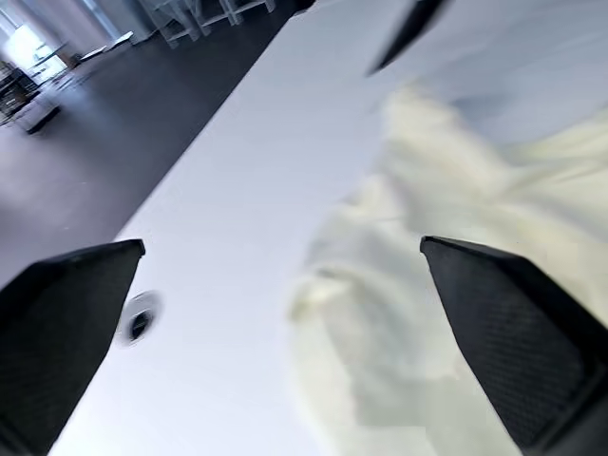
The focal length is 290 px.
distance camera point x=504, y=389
Roughly 6.1 centimeters
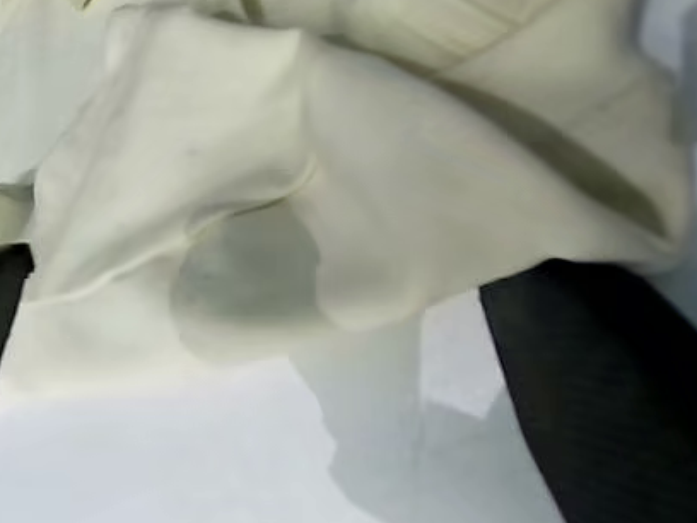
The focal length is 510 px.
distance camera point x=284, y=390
Roughly 12.0 centimeters
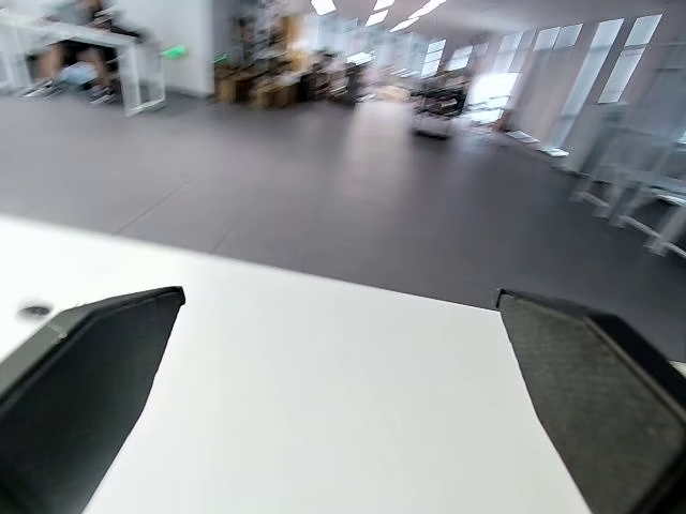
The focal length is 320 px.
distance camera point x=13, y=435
Roughly 4.5 centimeters
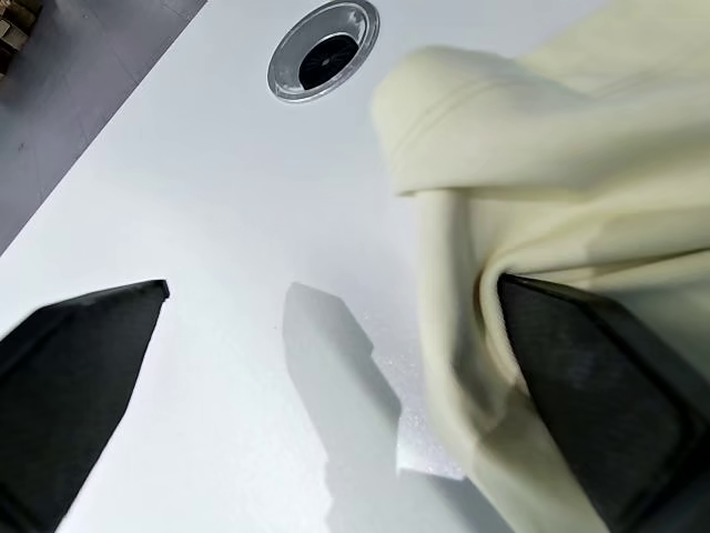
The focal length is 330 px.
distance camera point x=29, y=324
Roughly 6.0 centimeters
